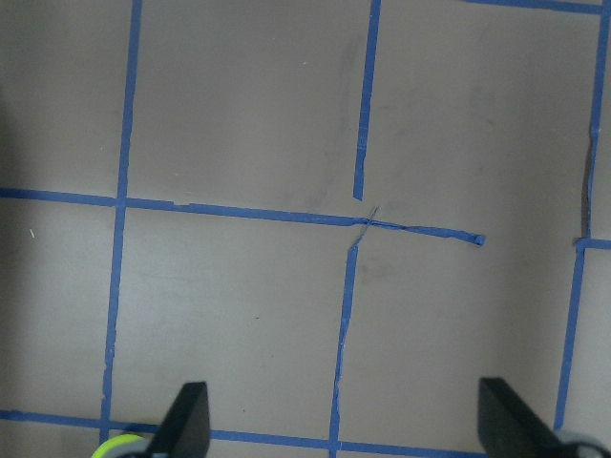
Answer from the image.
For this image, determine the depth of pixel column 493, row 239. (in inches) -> The camera is 18.2 inches from pixel column 493, row 239.
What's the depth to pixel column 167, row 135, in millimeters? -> Approximately 458 millimeters.
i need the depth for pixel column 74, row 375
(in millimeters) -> 470 millimeters or so.
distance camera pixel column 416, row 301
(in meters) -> Roughly 0.466 meters.
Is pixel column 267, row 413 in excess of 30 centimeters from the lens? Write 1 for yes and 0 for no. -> 1
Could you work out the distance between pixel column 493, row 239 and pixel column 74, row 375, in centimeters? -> Somewhere around 46.4 centimeters.
